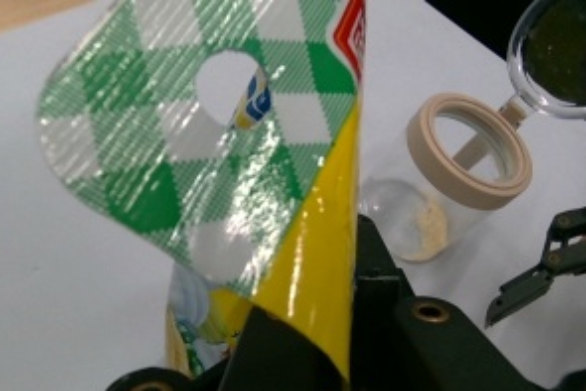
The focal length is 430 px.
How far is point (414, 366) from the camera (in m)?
0.066
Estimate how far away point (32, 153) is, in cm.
26.9
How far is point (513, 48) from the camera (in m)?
0.268
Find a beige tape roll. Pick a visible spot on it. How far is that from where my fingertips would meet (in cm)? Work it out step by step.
Where the fingertips would meet: pixel (324, 246), depth ~ 11.2 cm
Beige tape roll: pixel (479, 193), depth ~ 24.5 cm
Ahead = object depth - fingertip depth = 24.5 - 11.2 = 13.3 cm
Right of the fingertips ~ 10.0 cm
Down from the fingertips ~ -2.8 cm
Distance = sqrt(ahead**2 + right**2 + down**2) = sqrt(13.3**2 + 10.0**2 + (-2.8)**2) = 16.9 cm
